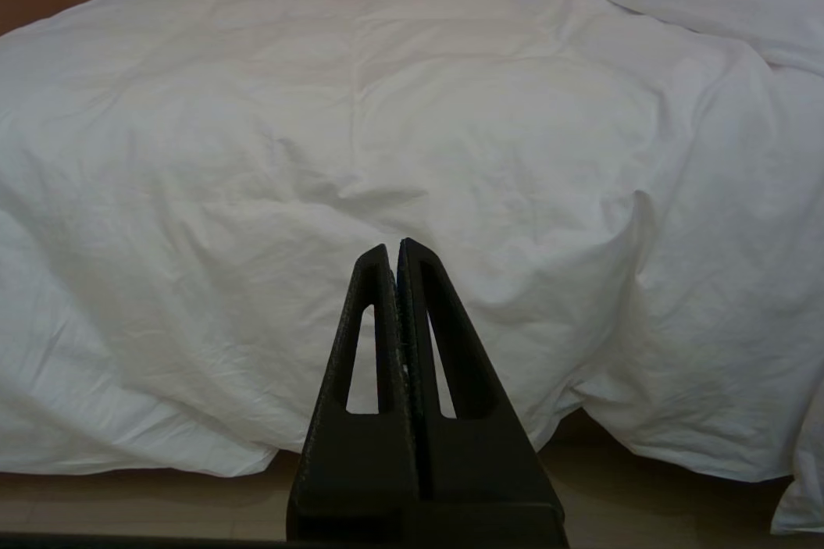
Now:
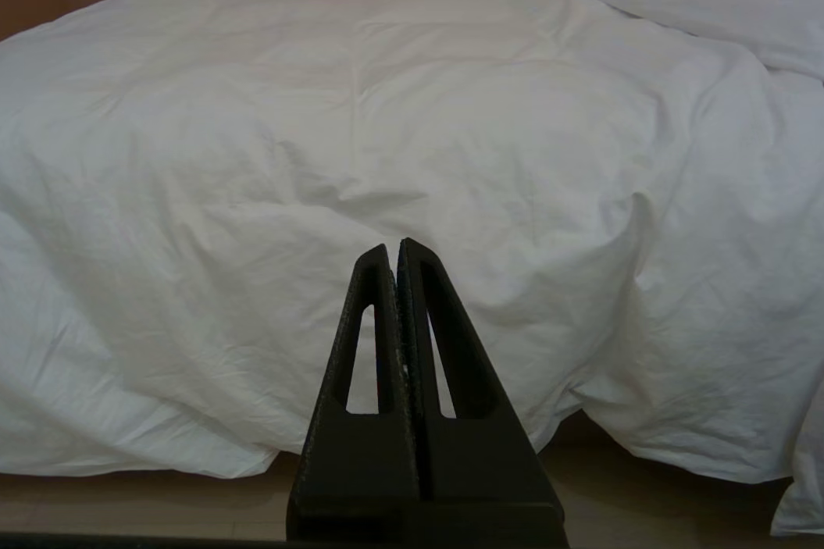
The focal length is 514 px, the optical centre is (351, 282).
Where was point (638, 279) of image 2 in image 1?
[639, 277]
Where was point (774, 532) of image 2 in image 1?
[774, 530]
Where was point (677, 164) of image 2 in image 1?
[679, 161]
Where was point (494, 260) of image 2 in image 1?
[494, 258]
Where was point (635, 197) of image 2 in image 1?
[636, 195]
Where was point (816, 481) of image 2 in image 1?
[817, 480]
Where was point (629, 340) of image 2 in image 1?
[630, 339]
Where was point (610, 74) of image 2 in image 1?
[611, 71]
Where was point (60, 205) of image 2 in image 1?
[58, 203]
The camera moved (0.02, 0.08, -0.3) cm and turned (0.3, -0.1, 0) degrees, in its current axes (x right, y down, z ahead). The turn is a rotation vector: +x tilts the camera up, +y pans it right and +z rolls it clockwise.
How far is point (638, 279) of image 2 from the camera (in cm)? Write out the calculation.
Same point in image 1: (639, 277)
Lens distortion: small
With the camera's turn undone = (639, 277) rotated by (-0.3, 0.1, 0) degrees = (640, 280)
Shift in x = 640 − 638 = 2 px, too small to triangulate
Depth by eye ≈ 51.5 cm
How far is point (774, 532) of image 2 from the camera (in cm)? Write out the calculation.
Same point in image 1: (774, 530)
Lens distortion: small
With the camera's turn undone = (774, 530) rotated by (-0.3, 0.1, 0) degrees = (777, 534)
Shift in x = 777 − 774 = 3 px, too small to triangulate
Depth by eye ≈ 59.2 cm
